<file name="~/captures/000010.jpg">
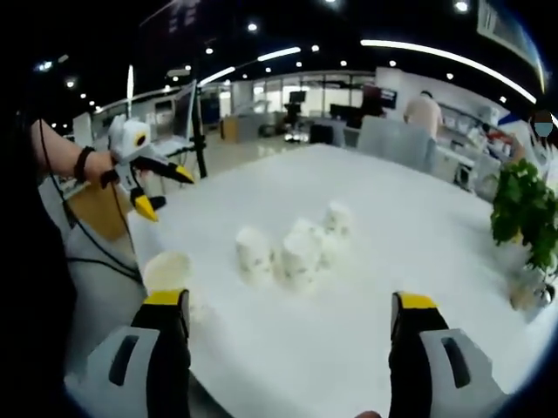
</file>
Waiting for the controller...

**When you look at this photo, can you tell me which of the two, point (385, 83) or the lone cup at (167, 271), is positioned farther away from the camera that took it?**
Of the pair point (385, 83) and the lone cup at (167, 271), the one farther out is point (385, 83).

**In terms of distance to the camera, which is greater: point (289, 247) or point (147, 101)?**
Of point (289, 247) and point (147, 101), the camera is farther from point (147, 101).

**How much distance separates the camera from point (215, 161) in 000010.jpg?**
The camera's distance to point (215, 161) in 000010.jpg comes out to 3.51 m.

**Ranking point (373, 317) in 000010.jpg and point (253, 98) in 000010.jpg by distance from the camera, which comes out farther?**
Between point (373, 317) in 000010.jpg and point (253, 98) in 000010.jpg, the one lying at greater depth is point (253, 98) in 000010.jpg.

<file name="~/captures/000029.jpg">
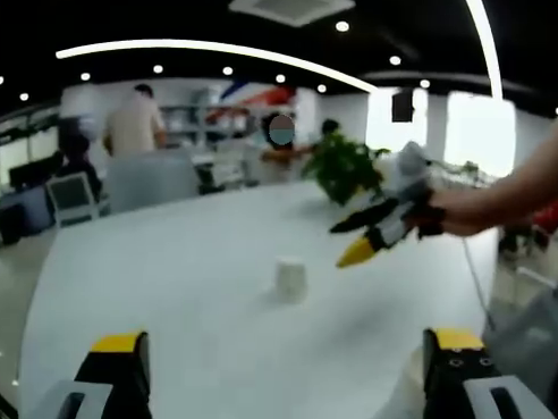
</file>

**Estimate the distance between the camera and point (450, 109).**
In camera coordinates, point (450, 109) has a depth of 3.98 m.

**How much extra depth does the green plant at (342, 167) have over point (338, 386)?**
Depth-wise, the green plant at (342, 167) exceeds point (338, 386) by 0.53 m.

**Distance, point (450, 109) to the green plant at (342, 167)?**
The direct distance between point (450, 109) and the green plant at (342, 167) works out to 5.22 m.

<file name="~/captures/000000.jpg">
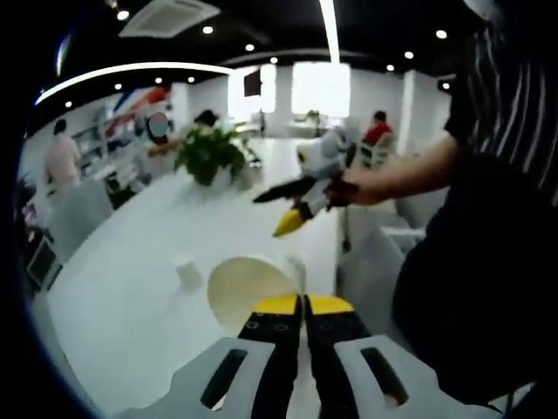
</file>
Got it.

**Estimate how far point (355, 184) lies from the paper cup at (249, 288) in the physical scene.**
The straight-line distance between the paper cup at (249, 288) and point (355, 184) is 0.25 m.

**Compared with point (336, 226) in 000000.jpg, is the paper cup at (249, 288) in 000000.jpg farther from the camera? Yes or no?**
no

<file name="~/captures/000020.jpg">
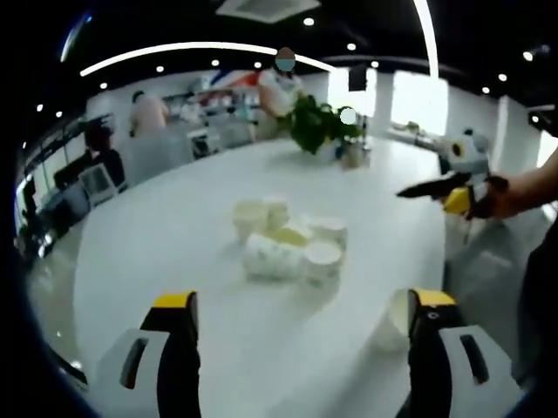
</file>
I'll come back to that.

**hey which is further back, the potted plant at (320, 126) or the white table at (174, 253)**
Between the white table at (174, 253) and the potted plant at (320, 126), the one that lies farther from the camera is the potted plant.

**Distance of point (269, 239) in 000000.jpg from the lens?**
Relative to the camera, point (269, 239) in 000000.jpg sits at a depth of 0.57 m.

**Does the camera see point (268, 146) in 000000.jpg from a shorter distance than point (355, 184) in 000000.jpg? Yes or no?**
no

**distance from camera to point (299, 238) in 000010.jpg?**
From the lens, point (299, 238) in 000010.jpg is about 0.26 m away.

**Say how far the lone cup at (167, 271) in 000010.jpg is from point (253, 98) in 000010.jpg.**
distance from the lone cup at (167, 271) in 000010.jpg to point (253, 98) in 000010.jpg is roughly 6.39 m

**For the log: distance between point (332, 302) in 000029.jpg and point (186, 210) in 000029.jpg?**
Measured in 3D, the distance from point (332, 302) in 000029.jpg to point (186, 210) in 000029.jpg is 0.74 m.

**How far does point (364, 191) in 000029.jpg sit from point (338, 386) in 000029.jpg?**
Measured point to point, point (338, 386) in 000029.jpg and point (364, 191) in 000029.jpg are 0.70 m apart.

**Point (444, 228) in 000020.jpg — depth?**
Point (444, 228) in 000020.jpg appears at a camera distance of 0.40 m.

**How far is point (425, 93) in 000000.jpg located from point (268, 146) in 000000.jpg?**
In the real scene, point (425, 93) in 000000.jpg and point (268, 146) in 000000.jpg are separated by 4.45 m, point to point.

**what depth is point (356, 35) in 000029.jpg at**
The range from the camera to point (356, 35) in 000029.jpg is 3.07 m.

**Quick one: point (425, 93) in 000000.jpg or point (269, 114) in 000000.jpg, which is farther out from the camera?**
Comparing point (425, 93) in 000000.jpg and point (269, 114) in 000000.jpg, the more distant object is point (269, 114) in 000000.jpg.

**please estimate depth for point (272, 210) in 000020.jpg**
The image puts point (272, 210) in 000020.jpg at a depth of 0.35 m.

